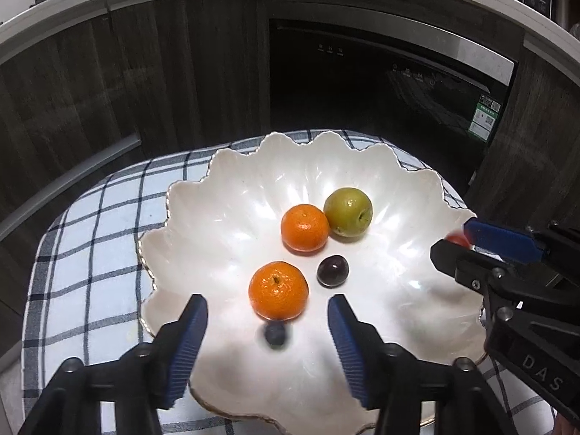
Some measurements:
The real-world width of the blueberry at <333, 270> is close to 2.8 centimeters.
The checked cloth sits 22.4 centimeters from the camera.
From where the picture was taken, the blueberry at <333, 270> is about 20.9 centimeters away.
